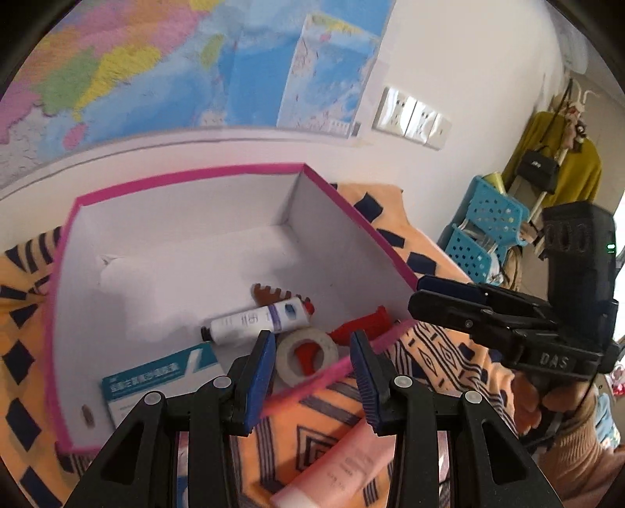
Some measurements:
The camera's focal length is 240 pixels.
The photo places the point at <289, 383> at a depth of 8.2 inches.
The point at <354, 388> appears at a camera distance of 8.8 inches.
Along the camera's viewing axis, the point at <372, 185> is 17.1 inches out.
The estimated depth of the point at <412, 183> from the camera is 20.3 inches.
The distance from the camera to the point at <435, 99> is 13.8 inches.
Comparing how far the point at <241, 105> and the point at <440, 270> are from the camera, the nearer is the point at <241, 105>.
